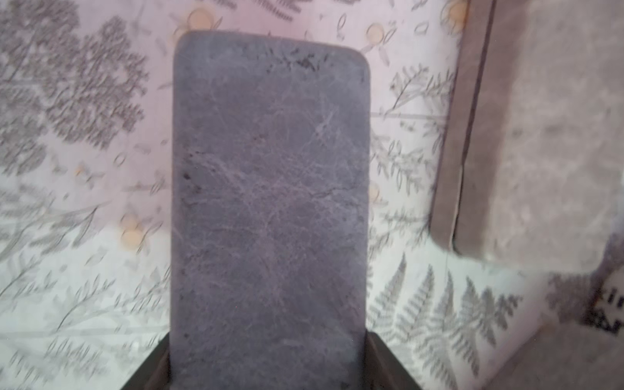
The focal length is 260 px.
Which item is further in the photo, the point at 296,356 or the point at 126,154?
the point at 126,154

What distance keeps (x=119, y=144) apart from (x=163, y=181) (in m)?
0.03

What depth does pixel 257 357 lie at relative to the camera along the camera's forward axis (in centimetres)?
8.0

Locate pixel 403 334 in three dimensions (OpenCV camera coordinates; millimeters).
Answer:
(54, 78, 163)

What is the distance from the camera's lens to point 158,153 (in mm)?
123

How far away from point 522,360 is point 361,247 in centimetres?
15.6

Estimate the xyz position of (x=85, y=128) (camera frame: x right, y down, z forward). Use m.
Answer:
(-0.112, -0.031, 0.115)

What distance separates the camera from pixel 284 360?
0.08 m

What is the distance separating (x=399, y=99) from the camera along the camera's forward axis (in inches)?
5.80

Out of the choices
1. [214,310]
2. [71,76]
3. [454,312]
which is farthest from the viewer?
[454,312]

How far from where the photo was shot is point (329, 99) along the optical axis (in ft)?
0.28

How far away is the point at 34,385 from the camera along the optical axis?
121 millimetres

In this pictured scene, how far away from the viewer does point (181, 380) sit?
74mm

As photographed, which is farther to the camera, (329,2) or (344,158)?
(329,2)

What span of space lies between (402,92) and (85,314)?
0.20m

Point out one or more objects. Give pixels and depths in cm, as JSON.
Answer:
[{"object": "taupe case", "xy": [540, 115], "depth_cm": 12.6}, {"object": "slate-grey case", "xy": [269, 195], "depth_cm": 7.9}]

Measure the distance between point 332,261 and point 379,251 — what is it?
7.6cm

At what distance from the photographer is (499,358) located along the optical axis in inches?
7.04
